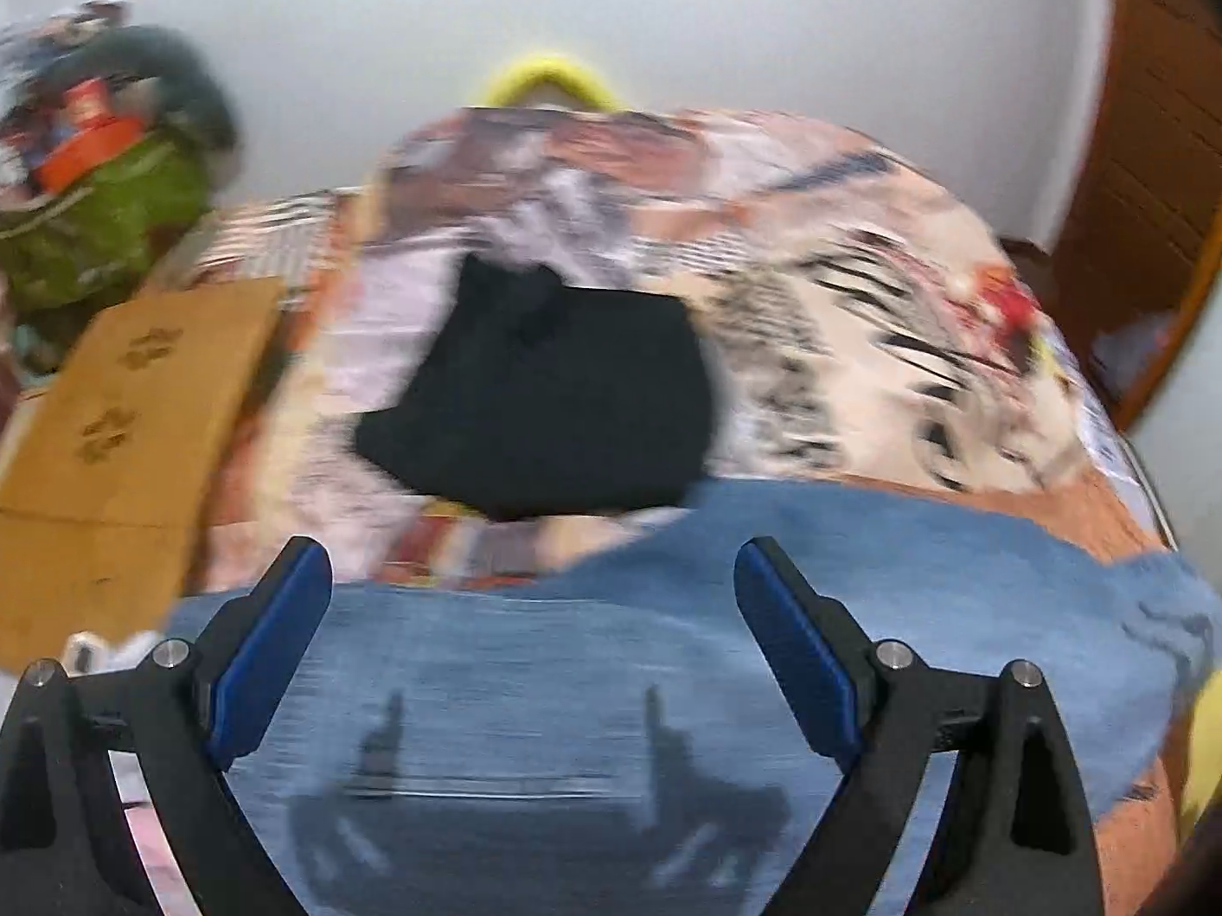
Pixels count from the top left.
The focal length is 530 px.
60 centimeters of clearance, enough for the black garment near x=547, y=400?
Yep
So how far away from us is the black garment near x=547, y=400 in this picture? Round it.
41 centimeters
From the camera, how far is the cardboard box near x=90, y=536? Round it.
34 centimeters
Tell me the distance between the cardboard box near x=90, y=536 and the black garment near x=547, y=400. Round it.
43 centimeters
